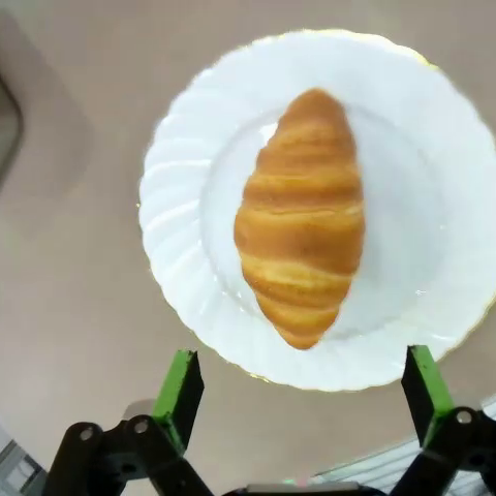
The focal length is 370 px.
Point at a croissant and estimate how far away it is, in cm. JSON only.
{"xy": [300, 216], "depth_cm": 16.9}
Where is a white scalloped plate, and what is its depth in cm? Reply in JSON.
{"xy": [451, 208], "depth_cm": 19.1}
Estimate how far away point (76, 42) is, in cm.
19.5
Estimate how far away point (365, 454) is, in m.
0.288
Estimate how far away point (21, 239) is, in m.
0.264
